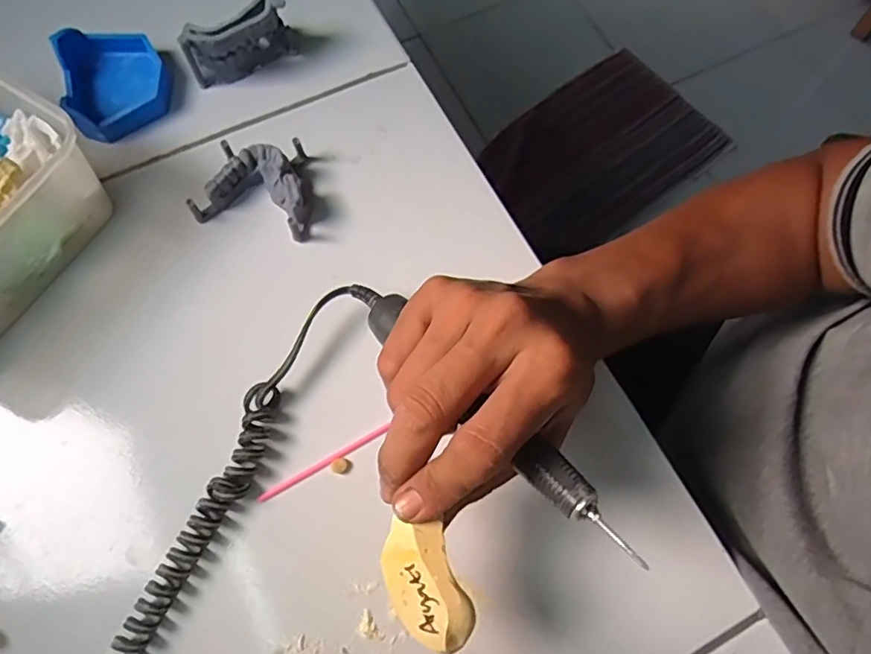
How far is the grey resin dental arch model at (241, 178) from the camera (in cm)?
37.1
